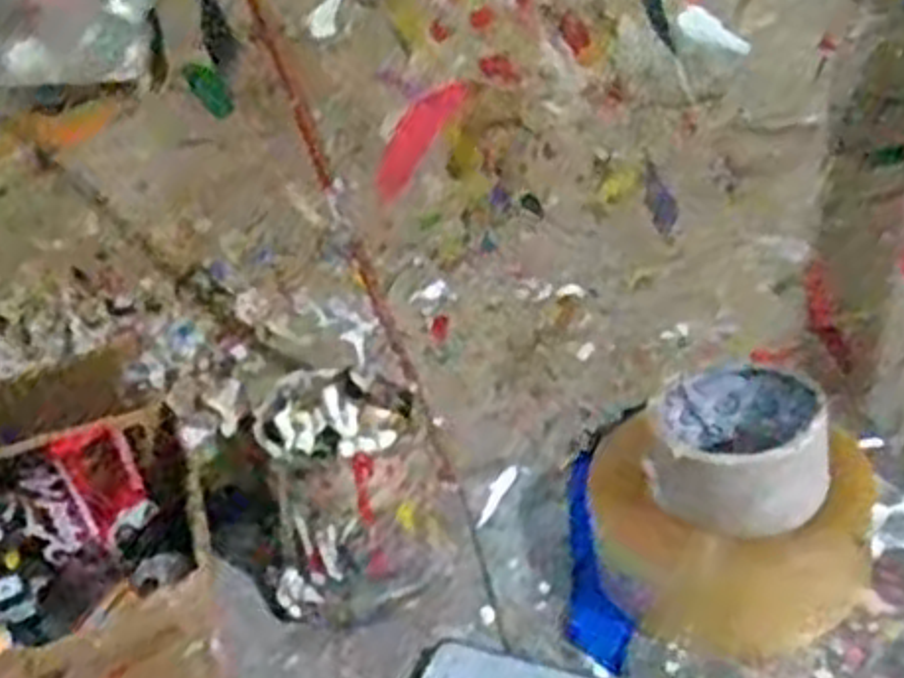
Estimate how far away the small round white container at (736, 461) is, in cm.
59.5
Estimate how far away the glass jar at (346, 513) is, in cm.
63.9
